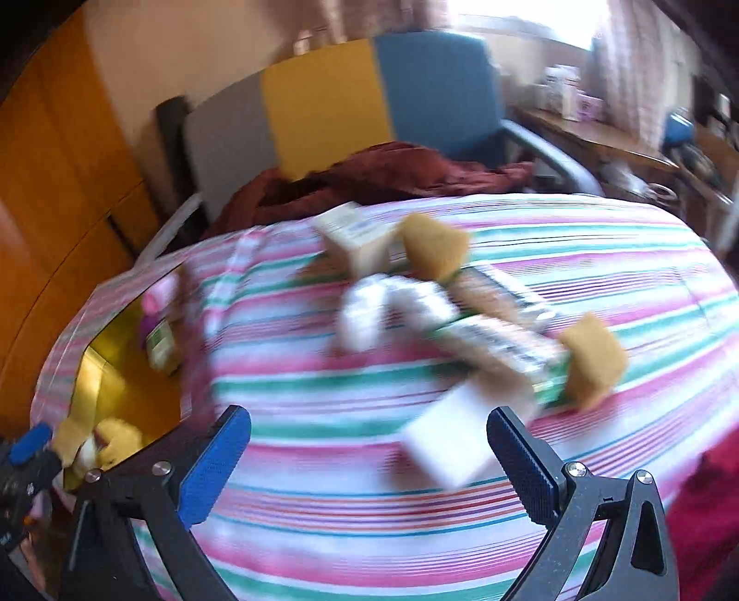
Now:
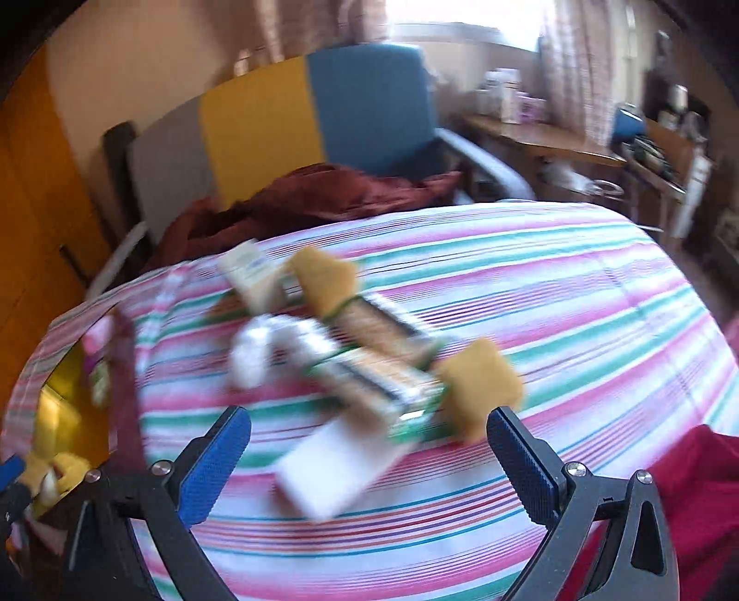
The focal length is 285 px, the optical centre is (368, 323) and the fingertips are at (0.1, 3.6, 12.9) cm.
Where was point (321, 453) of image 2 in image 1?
[454, 417]
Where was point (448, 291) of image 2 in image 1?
[547, 271]
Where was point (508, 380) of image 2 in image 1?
[618, 352]
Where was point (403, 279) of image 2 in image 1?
[505, 255]
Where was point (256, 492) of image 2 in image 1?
[370, 464]
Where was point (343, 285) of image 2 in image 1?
[458, 253]
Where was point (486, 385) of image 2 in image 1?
[602, 354]
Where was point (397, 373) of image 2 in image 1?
[526, 338]
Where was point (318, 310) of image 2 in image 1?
[434, 275]
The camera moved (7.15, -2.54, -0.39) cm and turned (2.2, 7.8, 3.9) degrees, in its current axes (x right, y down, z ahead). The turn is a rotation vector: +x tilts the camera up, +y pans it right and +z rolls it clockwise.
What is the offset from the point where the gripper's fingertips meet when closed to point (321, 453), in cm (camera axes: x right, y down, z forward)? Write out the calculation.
In image 1: (454, 417)
Lens distortion: too large to triangulate
Depth ≈ 18.5 cm
Right of the camera ≈ -3.3 cm
Down from the camera ≈ 9.1 cm
Offset = (right, down, depth) − fingertips = (-3.3, 9.1, 18.5) − (0.1, 3.6, 12.9) = (-3.4, 5.5, 5.6) cm
Would closing now pinch that exact spot? no
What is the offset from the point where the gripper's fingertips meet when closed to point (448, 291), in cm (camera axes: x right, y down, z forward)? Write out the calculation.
In image 1: (547, 271)
Lens distortion: too large to triangulate
Depth ≈ 30.1 cm
Right of the camera ≈ 8.8 cm
Down from the camera ≈ -3.5 cm
Offset = (right, down, depth) − fingertips = (8.8, -3.5, 30.1) − (0.1, 3.6, 12.9) = (8.7, -7.1, 17.2) cm
Would closing now pinch that exact spot? no
